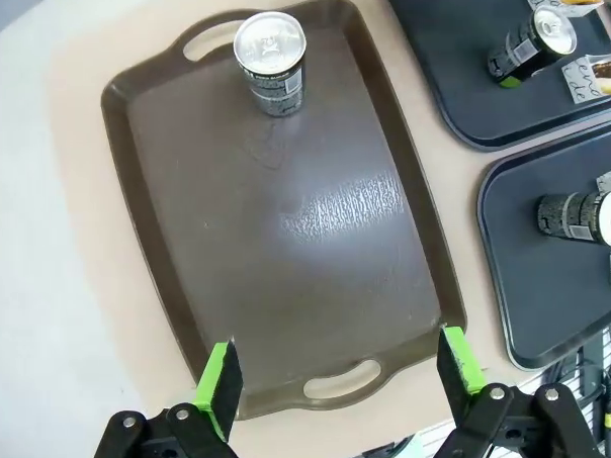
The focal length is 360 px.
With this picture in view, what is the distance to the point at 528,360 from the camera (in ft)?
1.222

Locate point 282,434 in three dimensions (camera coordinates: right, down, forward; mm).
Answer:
(-28, 238, 377)

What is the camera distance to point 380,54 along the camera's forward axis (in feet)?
1.166

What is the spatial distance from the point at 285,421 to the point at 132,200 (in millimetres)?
293

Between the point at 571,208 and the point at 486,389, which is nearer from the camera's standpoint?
the point at 486,389

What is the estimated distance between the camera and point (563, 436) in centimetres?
6.3

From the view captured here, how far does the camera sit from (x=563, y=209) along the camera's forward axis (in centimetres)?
31.3

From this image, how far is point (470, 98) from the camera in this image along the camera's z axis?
1.173 ft

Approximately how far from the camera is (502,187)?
363 millimetres

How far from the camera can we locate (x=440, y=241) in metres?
0.349

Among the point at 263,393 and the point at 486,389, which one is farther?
the point at 263,393

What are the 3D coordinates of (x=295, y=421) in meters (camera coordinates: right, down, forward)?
(-0.012, 0.218, 0.377)

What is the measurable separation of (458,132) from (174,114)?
29.8 centimetres

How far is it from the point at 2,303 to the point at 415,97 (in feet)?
1.900

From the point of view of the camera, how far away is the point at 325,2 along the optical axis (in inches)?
13.05

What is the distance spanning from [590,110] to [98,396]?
2.421ft

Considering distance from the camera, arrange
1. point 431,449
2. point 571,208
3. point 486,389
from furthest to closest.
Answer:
point 431,449
point 571,208
point 486,389

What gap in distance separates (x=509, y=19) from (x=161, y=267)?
50.0cm

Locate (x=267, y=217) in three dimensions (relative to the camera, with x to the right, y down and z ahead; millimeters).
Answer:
(-38, -11, 360)

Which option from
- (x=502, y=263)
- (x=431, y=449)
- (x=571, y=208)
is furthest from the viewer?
(x=431, y=449)

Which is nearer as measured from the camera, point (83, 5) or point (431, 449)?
point (83, 5)

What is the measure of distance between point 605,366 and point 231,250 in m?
0.756

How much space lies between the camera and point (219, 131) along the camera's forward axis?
1.161 ft
